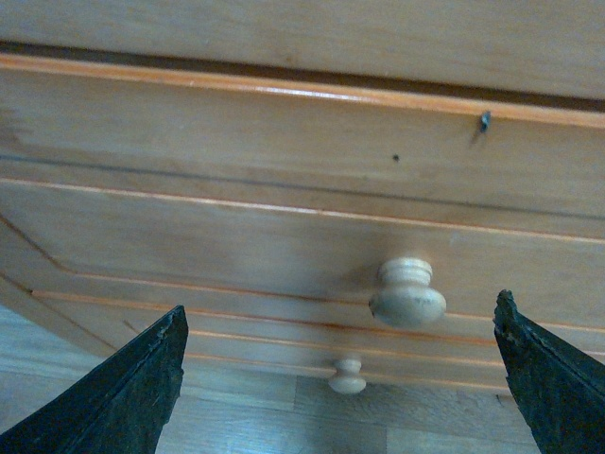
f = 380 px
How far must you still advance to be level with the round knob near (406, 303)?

13 mm

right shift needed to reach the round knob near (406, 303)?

yep

